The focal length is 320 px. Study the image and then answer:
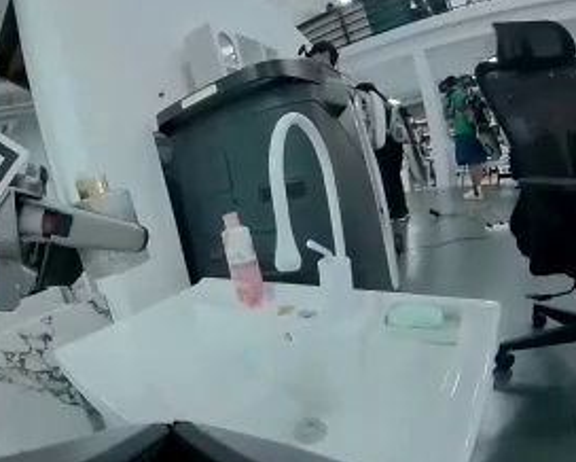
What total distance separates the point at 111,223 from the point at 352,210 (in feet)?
2.52

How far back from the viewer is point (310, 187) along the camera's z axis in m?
0.84

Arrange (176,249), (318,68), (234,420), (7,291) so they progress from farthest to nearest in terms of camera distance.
1. (176,249)
2. (318,68)
3. (234,420)
4. (7,291)

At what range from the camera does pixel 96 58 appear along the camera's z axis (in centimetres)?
78.3

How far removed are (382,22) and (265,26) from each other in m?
3.24

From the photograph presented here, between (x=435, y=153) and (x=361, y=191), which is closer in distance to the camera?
(x=361, y=191)

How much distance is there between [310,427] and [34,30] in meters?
1.25

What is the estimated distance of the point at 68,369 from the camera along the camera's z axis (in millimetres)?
470

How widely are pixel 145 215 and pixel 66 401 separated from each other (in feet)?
2.20

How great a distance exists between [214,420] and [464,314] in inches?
16.01

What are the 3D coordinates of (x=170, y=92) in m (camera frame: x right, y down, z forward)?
(-0.754, -0.984, 2.048)

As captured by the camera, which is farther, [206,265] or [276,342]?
[206,265]

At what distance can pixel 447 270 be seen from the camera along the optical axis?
2.21 meters

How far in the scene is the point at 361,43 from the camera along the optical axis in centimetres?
544.6

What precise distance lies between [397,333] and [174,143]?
0.84 meters

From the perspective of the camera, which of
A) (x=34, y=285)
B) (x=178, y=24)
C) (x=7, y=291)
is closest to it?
(x=7, y=291)

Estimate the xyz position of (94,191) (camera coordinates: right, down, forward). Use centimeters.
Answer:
(-16.9, -4.0, 25.0)

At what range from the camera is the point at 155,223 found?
921 millimetres

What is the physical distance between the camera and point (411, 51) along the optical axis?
5.11m

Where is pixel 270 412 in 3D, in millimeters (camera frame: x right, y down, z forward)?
(-11, 219, 358)

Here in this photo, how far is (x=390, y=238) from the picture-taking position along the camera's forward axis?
1181 mm

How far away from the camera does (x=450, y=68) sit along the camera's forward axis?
4987 mm

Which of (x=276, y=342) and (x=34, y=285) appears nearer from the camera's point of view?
(x=34, y=285)
